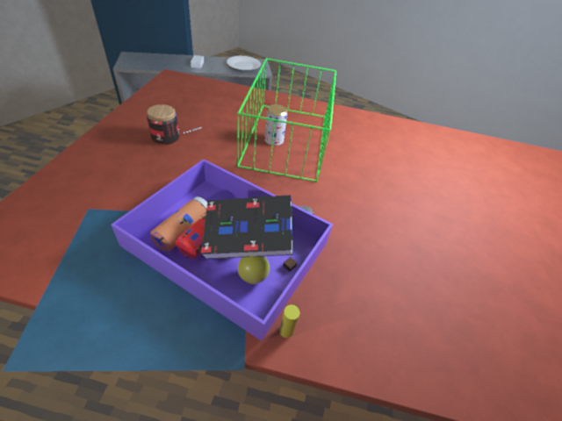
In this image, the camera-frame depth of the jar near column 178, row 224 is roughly 73.2 cm.
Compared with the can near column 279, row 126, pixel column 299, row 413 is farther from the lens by 26.3 cm.
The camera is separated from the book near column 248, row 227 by 68.0 cm.
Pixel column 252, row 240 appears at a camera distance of 66.5 cm.
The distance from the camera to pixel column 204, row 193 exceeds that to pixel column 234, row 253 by 23.4 cm.
